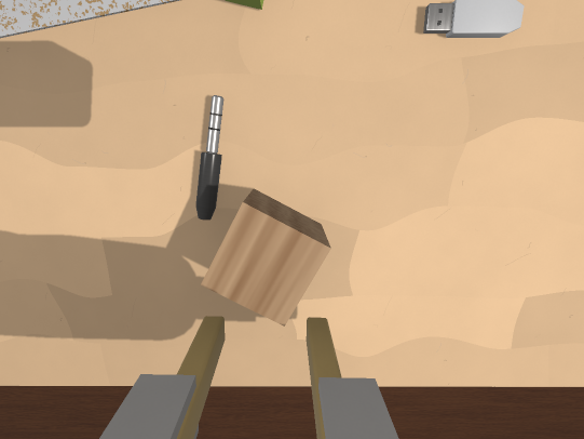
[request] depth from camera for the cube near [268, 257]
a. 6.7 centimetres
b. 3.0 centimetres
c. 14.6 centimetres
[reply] c
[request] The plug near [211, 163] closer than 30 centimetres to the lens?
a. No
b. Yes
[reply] b
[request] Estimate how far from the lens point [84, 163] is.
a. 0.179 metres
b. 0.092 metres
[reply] a
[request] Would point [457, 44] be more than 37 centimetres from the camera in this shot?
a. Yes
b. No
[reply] b
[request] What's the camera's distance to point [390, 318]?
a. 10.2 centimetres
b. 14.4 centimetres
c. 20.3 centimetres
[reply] c
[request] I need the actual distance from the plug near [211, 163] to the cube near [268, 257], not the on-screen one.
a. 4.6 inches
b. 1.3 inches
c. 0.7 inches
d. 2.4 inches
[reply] d
